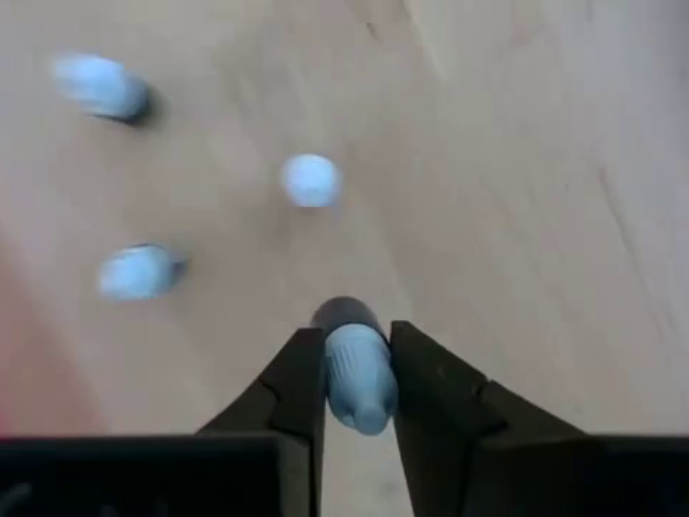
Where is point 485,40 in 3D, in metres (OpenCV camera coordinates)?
(0.057, -0.089, 0.193)

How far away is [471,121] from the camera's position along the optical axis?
0.196 meters

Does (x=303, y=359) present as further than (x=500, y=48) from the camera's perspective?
No

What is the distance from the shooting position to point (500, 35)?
0.634 feet

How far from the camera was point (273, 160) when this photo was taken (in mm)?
189

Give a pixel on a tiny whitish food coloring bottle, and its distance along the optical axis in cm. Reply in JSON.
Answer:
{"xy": [355, 365], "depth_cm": 9.4}

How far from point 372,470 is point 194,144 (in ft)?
0.530

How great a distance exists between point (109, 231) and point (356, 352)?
0.137 m

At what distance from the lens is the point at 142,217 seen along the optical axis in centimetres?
18.7

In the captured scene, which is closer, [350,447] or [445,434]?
[445,434]

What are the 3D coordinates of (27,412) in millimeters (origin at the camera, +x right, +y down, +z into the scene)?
(-138, 67, 191)

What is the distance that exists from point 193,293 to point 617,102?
0.195 metres

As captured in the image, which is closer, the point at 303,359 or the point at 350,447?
the point at 303,359

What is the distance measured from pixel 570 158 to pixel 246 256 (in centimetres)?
14.3

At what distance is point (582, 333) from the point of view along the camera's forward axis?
8.34 inches

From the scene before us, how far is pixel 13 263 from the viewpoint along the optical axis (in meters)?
0.183

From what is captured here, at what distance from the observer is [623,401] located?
218mm

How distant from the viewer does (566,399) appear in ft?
0.705
